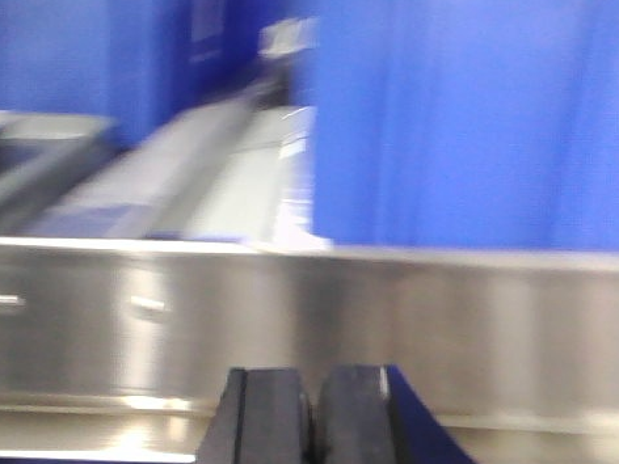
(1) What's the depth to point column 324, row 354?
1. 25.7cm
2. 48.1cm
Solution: 1.
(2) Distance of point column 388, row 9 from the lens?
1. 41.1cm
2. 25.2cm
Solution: 2.
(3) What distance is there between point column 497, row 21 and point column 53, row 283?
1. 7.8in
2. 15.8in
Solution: 1.
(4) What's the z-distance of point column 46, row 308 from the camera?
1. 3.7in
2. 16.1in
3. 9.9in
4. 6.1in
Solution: 3.
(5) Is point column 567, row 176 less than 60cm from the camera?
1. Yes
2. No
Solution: 1.
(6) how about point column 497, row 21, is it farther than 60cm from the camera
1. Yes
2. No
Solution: 2.
